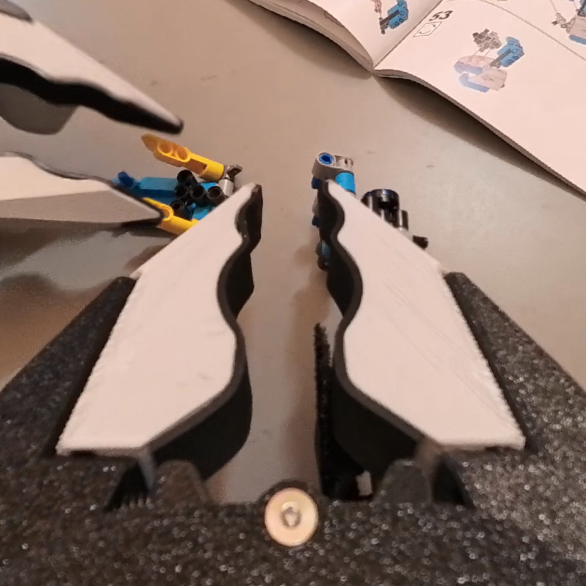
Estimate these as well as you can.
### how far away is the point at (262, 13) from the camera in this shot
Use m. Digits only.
0.239

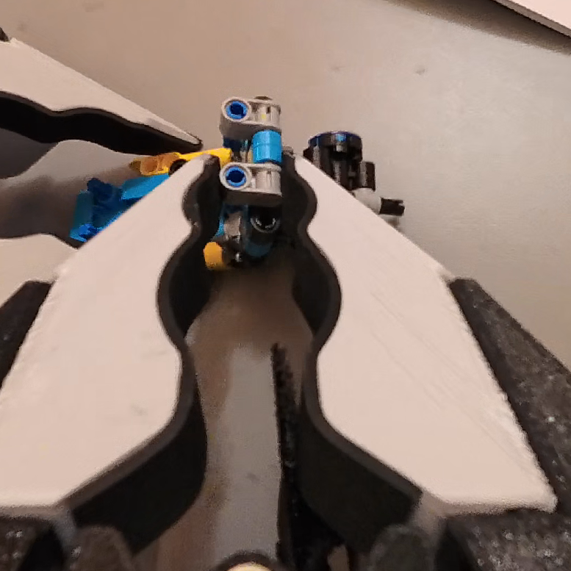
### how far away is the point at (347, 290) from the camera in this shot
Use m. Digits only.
0.094

